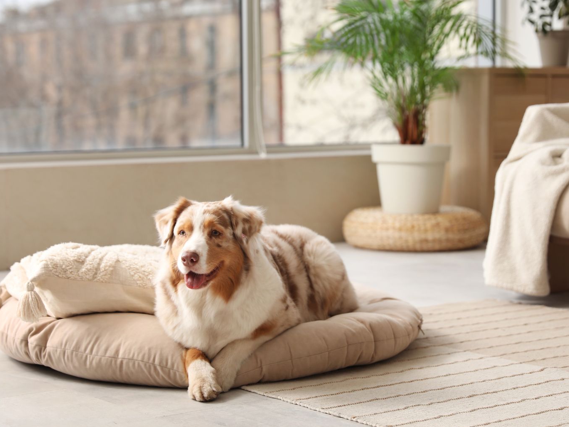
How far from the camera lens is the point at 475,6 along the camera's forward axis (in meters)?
6.77

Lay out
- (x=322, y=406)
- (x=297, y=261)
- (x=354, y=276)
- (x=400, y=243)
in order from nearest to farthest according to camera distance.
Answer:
(x=322, y=406), (x=297, y=261), (x=354, y=276), (x=400, y=243)

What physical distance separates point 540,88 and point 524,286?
8.44ft

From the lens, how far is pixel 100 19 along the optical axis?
5224mm

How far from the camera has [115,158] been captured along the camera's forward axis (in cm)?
527

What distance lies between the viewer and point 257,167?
215 inches

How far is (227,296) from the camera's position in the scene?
233 cm

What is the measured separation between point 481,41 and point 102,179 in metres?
2.59

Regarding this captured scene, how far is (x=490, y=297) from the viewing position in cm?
378

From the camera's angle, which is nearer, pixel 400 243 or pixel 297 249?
pixel 297 249

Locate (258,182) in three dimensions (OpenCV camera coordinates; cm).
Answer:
(-17, -20, 547)

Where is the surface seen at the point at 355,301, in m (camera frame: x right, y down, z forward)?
(0.25, 0.31, 2.96)

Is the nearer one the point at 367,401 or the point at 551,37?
the point at 367,401

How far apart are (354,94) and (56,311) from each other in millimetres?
4000

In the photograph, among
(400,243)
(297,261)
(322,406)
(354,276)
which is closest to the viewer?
(322,406)

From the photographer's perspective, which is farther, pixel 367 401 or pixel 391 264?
pixel 391 264

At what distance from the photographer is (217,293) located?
2320mm

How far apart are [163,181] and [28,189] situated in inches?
32.8

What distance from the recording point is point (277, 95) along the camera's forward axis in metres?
5.91

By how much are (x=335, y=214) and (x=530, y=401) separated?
11.8ft

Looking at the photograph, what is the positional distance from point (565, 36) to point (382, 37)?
4.67 ft

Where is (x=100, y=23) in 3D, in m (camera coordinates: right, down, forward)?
(-1.16, -1.20, 5.23)

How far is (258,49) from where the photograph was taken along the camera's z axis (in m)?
5.68
